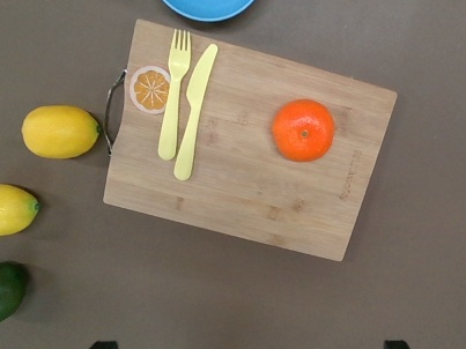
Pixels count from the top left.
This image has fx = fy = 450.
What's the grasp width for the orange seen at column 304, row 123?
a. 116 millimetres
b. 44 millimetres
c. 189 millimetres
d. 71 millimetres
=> d. 71 millimetres
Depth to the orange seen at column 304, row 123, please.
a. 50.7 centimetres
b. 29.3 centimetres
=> a. 50.7 centimetres
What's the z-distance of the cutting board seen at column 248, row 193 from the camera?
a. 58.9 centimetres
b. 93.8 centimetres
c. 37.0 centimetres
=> a. 58.9 centimetres
